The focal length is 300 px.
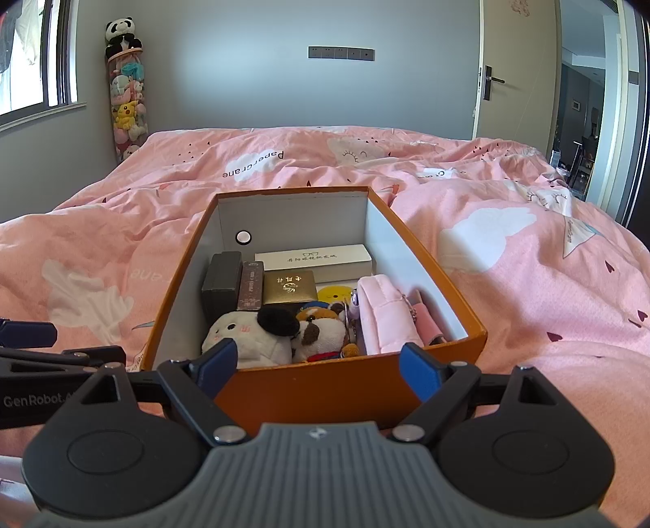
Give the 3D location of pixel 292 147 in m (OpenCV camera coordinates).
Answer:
(-0.071, -0.340, 0.770)

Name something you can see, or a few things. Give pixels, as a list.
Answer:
- window [37,61]

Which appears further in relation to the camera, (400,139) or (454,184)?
(400,139)

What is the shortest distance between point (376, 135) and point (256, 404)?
3.738 feet

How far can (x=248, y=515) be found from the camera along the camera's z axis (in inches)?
1.36

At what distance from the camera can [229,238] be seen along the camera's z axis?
43.0 centimetres

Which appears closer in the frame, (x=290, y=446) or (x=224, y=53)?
(x=290, y=446)

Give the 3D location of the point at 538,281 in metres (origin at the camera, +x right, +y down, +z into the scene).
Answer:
(0.203, 0.007, 0.229)

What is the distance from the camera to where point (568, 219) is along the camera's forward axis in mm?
289

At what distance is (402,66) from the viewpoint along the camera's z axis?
1.642m

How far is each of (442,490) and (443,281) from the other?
0.205m

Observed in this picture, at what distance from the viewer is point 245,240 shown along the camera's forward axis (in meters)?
0.435

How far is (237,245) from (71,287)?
0.253 meters

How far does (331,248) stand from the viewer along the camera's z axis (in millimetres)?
438

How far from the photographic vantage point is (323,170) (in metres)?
0.692

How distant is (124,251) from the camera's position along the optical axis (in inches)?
16.85

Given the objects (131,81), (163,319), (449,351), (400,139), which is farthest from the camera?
(131,81)

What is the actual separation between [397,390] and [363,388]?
23 millimetres
